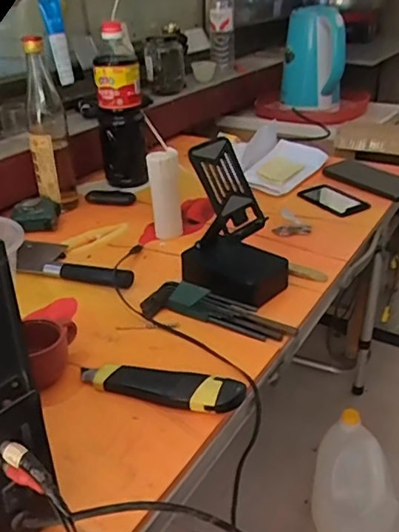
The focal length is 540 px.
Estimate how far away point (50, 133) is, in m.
0.817
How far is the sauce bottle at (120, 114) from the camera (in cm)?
93.4
